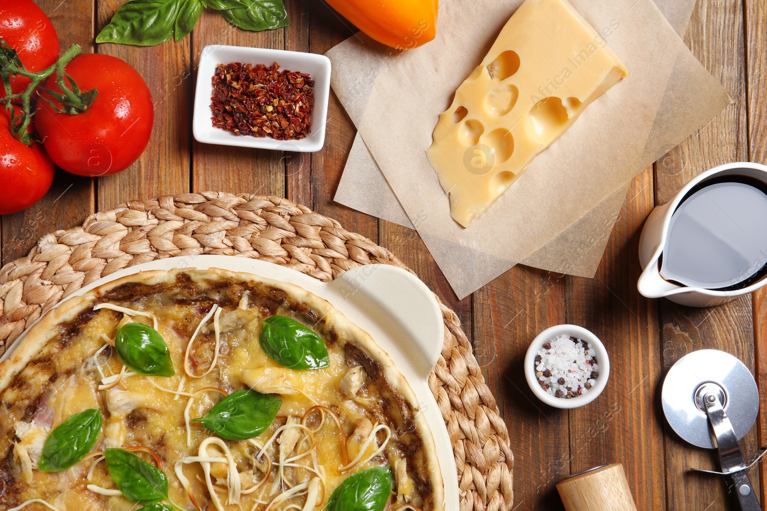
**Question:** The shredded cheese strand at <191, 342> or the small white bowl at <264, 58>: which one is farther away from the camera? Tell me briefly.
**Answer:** The small white bowl, by depth.

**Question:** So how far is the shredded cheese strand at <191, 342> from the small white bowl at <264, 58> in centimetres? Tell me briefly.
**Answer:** Close to 20.0 cm.

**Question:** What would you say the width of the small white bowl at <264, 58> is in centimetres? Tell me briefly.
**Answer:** About 9.0 cm, judging by the image.

